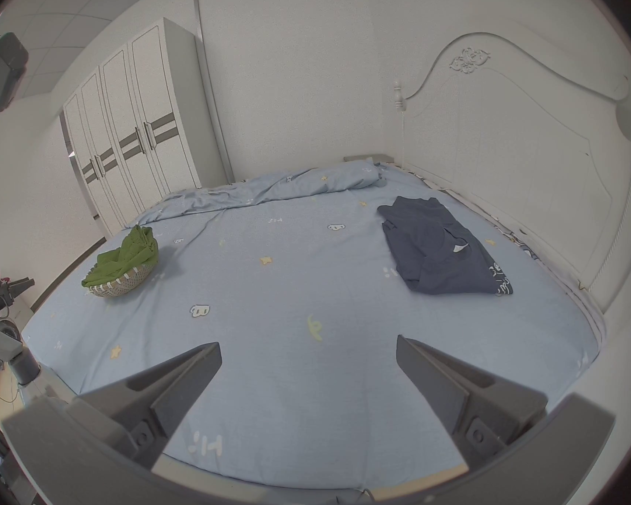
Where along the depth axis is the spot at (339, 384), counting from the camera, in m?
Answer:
0.226 m
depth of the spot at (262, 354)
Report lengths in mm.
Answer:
271 mm
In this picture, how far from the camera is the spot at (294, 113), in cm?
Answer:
146.9 cm
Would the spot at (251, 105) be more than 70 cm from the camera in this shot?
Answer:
Yep
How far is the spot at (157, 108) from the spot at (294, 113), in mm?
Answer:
1151 mm
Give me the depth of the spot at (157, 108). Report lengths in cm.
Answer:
93.9 cm
